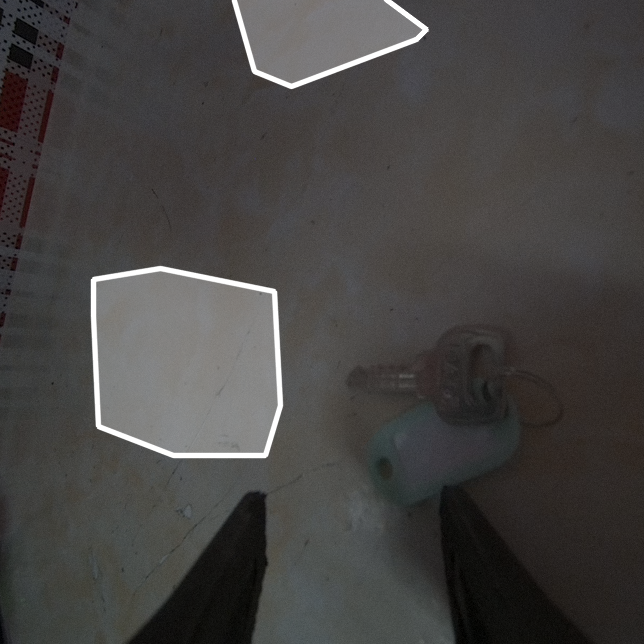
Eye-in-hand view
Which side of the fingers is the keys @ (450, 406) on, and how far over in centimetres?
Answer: Looks like 2.9 centimetres right.
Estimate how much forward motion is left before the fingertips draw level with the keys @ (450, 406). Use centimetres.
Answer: 1.9 centimetres forward.
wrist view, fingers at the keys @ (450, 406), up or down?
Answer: Should be up.
